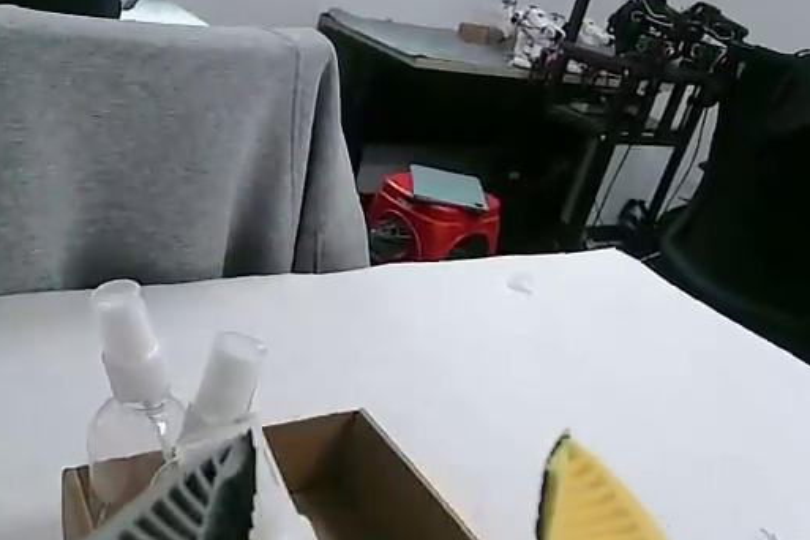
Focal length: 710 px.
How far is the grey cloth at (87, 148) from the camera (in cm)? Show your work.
Physical size ~ 18.3 cm
Endpoints: (87, 18), (87, 286)
Size in the image = 286 - 18 = 268 px
Depth = focal length * physical size / size in the image = 710 * 18.3 / 268 = 48.5 cm
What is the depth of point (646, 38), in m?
1.736
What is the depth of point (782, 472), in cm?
41.8
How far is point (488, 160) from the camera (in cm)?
200.7
